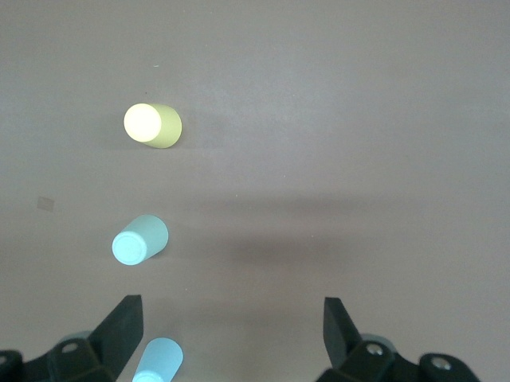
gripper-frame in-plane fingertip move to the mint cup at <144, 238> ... Left by 0.165 m, then down by 0.051 m
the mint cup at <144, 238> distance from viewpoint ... 0.489 m
